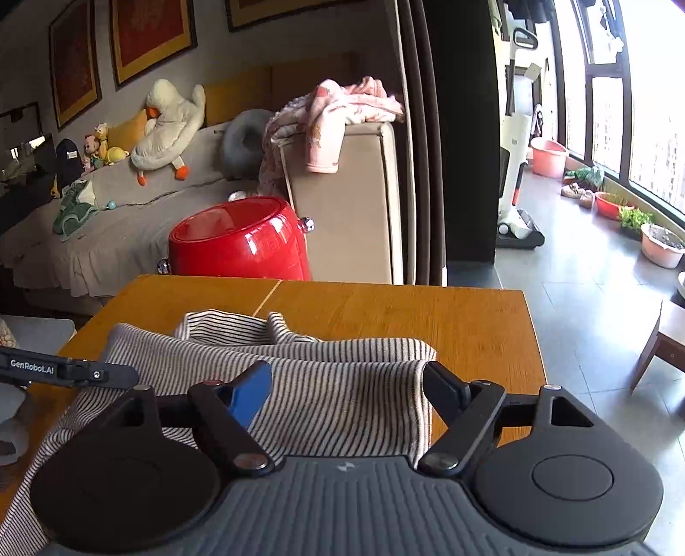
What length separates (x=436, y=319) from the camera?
274 mm

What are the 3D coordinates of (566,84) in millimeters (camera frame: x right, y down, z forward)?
(2366, -2098, 2340)

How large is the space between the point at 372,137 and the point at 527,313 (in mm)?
502

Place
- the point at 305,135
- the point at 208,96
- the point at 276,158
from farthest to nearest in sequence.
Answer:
the point at 208,96
the point at 276,158
the point at 305,135

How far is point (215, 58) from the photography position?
1.271 metres

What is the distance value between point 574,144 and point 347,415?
3687 mm

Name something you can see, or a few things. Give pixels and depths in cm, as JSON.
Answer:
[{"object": "wooden table", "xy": [428, 316], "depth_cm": 27.8}, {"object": "striped garment", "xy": [342, 387], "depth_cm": 18.7}]

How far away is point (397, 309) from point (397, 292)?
0.028 m

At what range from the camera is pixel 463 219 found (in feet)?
3.770

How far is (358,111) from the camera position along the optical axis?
0.662 m

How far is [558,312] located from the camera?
0.993 meters

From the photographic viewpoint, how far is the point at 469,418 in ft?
0.230

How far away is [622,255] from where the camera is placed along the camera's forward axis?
4.107 ft

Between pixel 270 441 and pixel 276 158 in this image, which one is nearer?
pixel 270 441

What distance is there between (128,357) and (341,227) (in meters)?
0.574

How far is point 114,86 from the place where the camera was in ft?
4.641

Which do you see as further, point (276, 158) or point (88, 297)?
point (88, 297)

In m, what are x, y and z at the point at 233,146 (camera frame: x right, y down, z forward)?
(-0.452, -0.550, 1.207)
